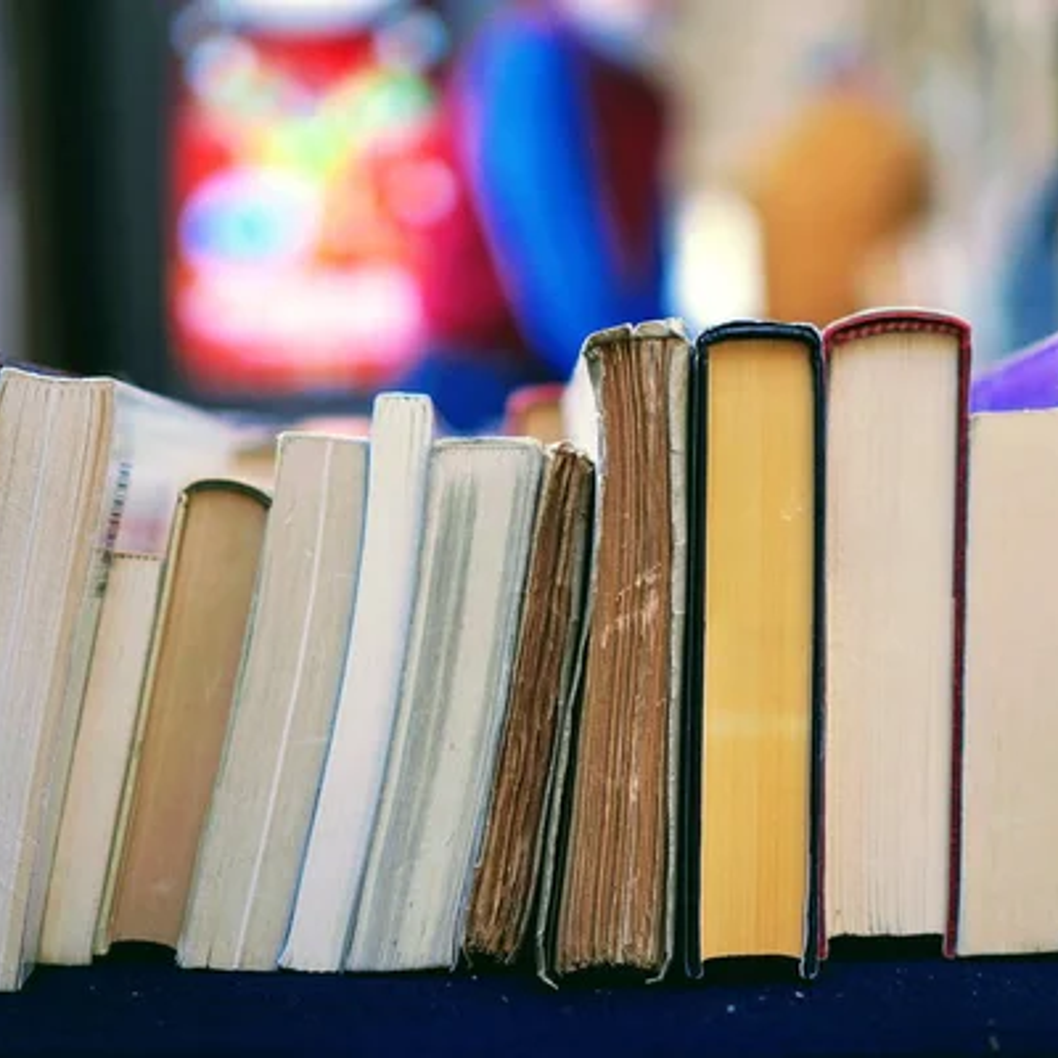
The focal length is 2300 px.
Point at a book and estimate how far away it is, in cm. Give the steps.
Location: (628, 670)
Edges: (607, 966), (654, 321)
Span in pixels = sqrt((654 - 607)**2 + (966 - 321)**2) = 647 px
True span ~ 21.0 cm
Depth = focal length * true span / span in pixels = 2300 * 21.0 / 647 = 74.7 cm
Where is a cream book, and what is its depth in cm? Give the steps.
Location: (366, 686)
Edges: (318, 966), (413, 395)
Span in pixels = sqrt((413 - 318)**2 + (966 - 395)**2) = 579 px
True span ~ 19.1 cm
Depth = focal length * true span / span in pixels = 2300 * 19.1 / 579 = 75.9 cm
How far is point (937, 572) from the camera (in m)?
0.763
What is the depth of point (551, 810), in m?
0.750
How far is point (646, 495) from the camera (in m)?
0.747
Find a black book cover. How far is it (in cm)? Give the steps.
Location: (696, 644)
Edges: (696, 977), (755, 321)
Span in pixels = sqrt((755 - 696)**2 + (977 - 321)**2) = 659 px
True span ~ 21.3 cm
Depth = focal length * true span / span in pixels = 2300 * 21.3 / 659 = 74.3 cm
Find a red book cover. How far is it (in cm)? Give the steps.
Location: (958, 601)
Edges: (911, 310), (948, 950)
Span in pixels = sqrt((948 - 911)**2 + (950 - 310)**2) = 641 px
True span ~ 21.0 cm
Depth = focal length * true span / span in pixels = 2300 * 21.0 / 641 = 75.4 cm
